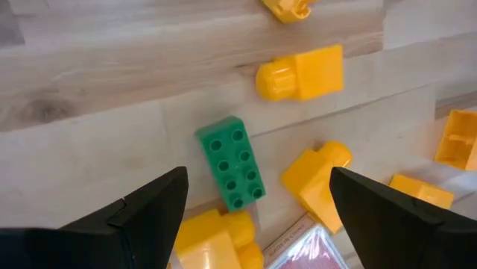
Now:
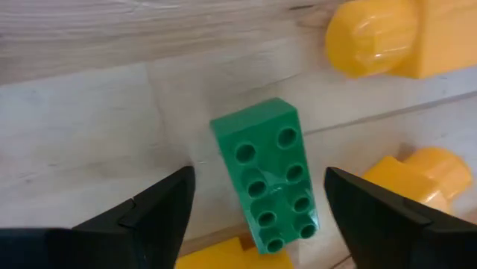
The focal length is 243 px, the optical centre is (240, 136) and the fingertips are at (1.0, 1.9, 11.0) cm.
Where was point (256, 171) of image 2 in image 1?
[223, 156]
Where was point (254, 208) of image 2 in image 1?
[223, 179]
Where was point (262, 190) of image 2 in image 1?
[227, 167]
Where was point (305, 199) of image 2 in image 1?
[253, 172]
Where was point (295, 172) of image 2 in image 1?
[246, 156]
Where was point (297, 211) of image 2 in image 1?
[249, 180]
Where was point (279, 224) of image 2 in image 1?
[240, 190]
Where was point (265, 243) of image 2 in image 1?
[232, 202]
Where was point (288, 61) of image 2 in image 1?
[238, 94]
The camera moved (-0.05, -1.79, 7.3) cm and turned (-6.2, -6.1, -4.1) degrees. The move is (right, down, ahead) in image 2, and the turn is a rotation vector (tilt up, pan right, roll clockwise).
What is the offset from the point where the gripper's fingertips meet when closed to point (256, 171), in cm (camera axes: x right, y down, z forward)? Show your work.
In image 1: (223, 156)
Lens distortion: small
With the camera's turn undone = (223, 156) rotated by (6.2, 6.1, 4.1) degrees = (248, 129)
Parallax in y = 129 - 171 = -42 px
Pixels from centre = 129 - 136 = -7 px
Depth = (focal length * move down - pixels from centre * move ahead) / parallax = (243 * (-1.79) - (-7) * 7.3) / (-42) = (-434.97 - (-51.1)) / (-42) = -383.87 / (-42) = 9.1 cm
Right of the camera = (x - centre x) * depth / focal length = (256 - 240) * 9.1 / 243 = 0.6 cm
Down from the camera = (y - centre y) * depth / focal length = (171 - 136) * 9.1 / 243 = 1.3 cm
From the fingertips = (right, down, depth) - fingertips = (0.6, 1.3, 9.1) - (1.0, 1.9, 11.0) = (-0.4, -0.6, -1.9) cm
Would closing now pinch that exact spot? maybe
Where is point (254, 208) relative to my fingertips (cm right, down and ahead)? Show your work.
In image 1: (223, 179)
Lens distortion: small
With the camera's turn undone = (223, 179) rotated by (6.2, 6.1, 4.1) degrees = (247, 152)
Parallax in y = 152 - 208 = -56 px
Pixels from centre = 152 - 136 = 16 px
Depth = (focal length * move down - pixels from centre * move ahead) / parallax = (243 * (-1.79) - 16 * 7.3) / (-56) = (-434.97 - 116.8) / (-56) = -551.77 / (-56) = 9.9 cm
Right of the camera = (x - centre x) * depth / focal length = (254 - 240) * 9.9 / 243 = 0.6 cm
Down from the camera = (y - centre y) * depth / focal length = (208 - 136) * 9.9 / 243 = 2.9 cm
From the fingertips = (right, down, depth) - fingertips = (0.6, 2.9, 9.9) - (1.0, 1.9, 11.0) = (-0.4, 1.0, -1.1) cm
Would closing now pinch that exact spot? yes
